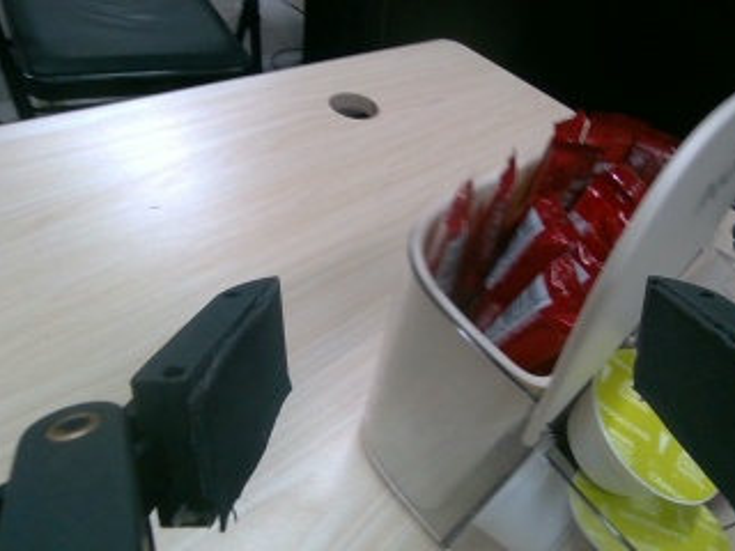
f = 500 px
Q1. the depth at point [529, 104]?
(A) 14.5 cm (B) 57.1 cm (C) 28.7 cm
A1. (B)

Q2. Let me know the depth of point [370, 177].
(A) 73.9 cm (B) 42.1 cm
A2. (B)

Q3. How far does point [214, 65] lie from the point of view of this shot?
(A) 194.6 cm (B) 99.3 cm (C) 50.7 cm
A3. (B)

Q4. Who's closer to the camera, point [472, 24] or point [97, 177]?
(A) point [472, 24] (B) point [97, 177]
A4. (B)

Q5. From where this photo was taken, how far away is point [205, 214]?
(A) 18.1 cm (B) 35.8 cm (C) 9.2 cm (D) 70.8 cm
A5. (B)

